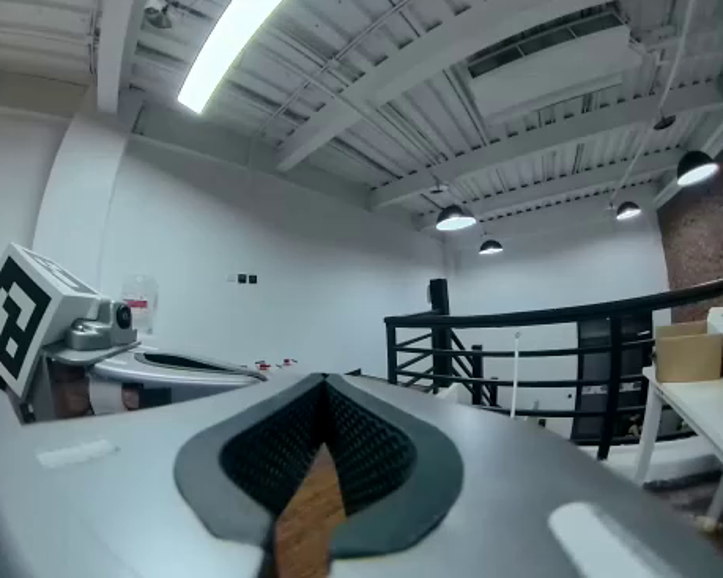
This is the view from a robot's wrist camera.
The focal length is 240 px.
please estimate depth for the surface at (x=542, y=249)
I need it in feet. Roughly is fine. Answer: approx. 18 feet
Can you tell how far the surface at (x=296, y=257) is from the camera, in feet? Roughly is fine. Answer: approx. 9 feet
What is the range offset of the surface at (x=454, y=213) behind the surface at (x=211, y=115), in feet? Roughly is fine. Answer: approx. 3 feet
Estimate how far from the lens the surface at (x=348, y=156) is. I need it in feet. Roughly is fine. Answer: approx. 9 feet
